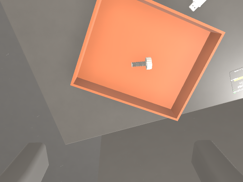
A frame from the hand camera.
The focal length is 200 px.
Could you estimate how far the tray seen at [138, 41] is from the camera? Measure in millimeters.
391 millimeters, roughly.

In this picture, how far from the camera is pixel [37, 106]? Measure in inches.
Approximately 47.1 inches.

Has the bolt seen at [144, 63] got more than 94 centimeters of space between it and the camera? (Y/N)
N

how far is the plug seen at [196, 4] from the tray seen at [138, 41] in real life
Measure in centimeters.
About 12.3 centimeters apart.

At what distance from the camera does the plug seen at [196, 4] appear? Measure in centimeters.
Its depth is about 36.9 centimeters.

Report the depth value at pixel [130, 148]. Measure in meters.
I'd say 0.795 meters.

